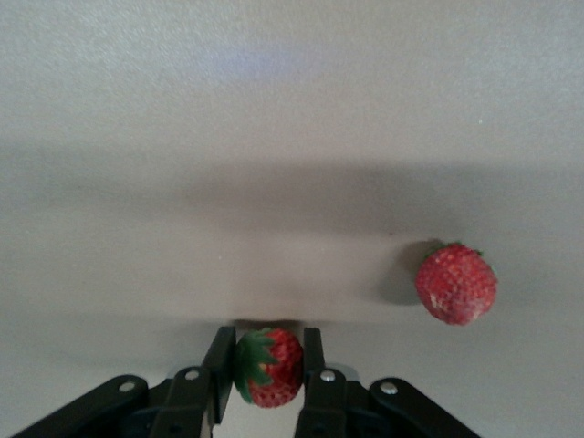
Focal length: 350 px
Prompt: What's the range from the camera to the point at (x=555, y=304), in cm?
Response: about 16.5 centimetres

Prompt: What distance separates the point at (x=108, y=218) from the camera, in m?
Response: about 0.149 metres

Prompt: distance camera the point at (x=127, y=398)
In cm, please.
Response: about 10.4 centimetres

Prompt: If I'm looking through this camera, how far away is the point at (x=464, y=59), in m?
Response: about 0.134 metres

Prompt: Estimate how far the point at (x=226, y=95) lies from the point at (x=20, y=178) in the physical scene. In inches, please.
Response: about 3.6 inches

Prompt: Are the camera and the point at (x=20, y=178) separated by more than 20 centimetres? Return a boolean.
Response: false

